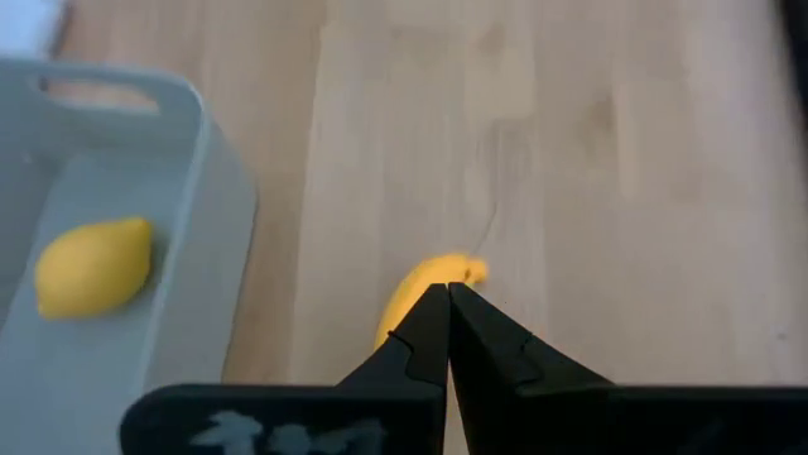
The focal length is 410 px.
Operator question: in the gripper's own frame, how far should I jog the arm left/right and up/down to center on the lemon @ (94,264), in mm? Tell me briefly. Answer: Move 154 mm to the left and 25 mm down.
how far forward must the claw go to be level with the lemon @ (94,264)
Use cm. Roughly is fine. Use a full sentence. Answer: The along-axis distance from the fingertips to the lemon @ (94,264) works out to 7 cm.
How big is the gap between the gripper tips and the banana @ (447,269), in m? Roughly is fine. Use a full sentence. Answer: Right now, the banana @ (447,269) is 0.09 m from the gripper tips.
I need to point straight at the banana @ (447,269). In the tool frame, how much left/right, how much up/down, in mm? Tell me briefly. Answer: It's 9 mm to the right and 32 mm down.
